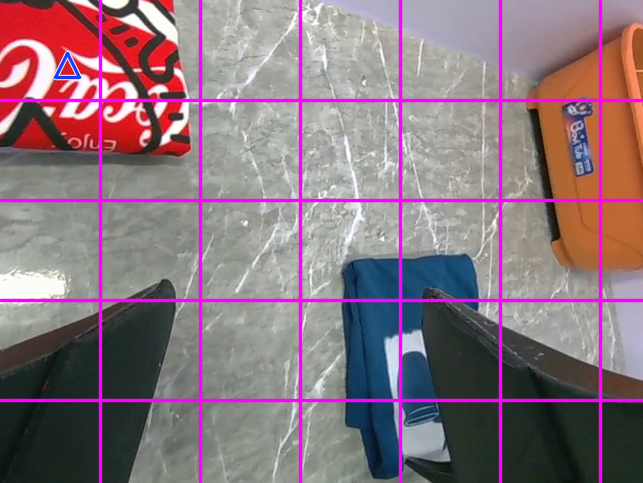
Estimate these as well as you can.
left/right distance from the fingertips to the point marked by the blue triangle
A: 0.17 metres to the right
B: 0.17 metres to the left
B: 0.17 metres to the left
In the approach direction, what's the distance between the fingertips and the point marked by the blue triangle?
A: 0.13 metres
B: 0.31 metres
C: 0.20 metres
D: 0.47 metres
C: 0.20 metres
